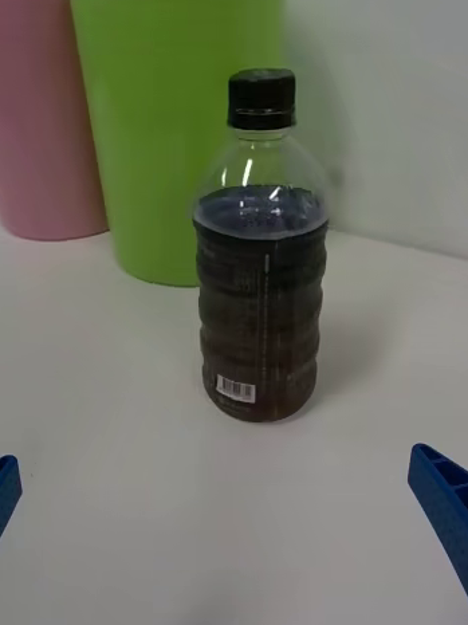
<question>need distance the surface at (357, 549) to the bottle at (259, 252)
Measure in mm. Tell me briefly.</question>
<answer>It comes to 142 mm.</answer>
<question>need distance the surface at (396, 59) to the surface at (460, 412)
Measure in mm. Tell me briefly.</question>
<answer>It comes to 283 mm.</answer>
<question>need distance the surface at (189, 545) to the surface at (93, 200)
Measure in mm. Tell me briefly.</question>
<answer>It comes to 354 mm.</answer>
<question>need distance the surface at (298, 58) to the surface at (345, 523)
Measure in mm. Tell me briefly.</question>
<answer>It comes to 384 mm.</answer>
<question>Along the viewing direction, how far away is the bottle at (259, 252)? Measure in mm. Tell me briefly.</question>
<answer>Around 244 mm.</answer>
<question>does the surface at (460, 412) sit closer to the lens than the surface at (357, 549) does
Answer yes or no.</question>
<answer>no</answer>
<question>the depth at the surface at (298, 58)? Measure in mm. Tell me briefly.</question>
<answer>About 461 mm from the camera.</answer>
